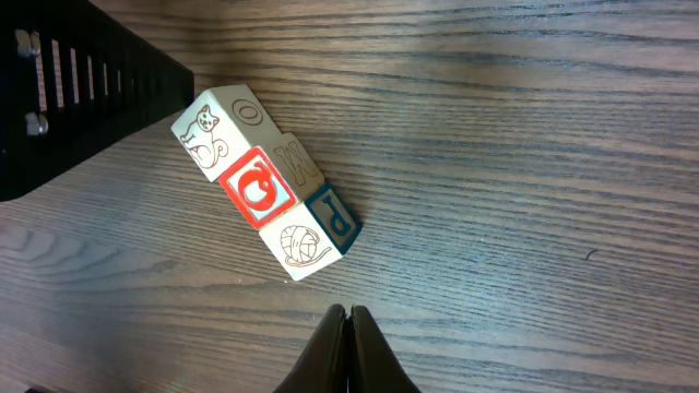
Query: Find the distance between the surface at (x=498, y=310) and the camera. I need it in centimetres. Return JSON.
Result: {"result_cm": 16.9}
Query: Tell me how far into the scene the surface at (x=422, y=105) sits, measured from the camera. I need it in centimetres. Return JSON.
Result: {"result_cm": 14.8}
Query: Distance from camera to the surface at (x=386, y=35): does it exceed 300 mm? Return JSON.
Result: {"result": false}
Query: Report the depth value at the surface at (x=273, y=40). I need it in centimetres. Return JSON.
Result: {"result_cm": 15.9}
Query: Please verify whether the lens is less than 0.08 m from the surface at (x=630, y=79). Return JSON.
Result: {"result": false}
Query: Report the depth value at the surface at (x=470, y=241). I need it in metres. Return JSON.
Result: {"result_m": 0.162}
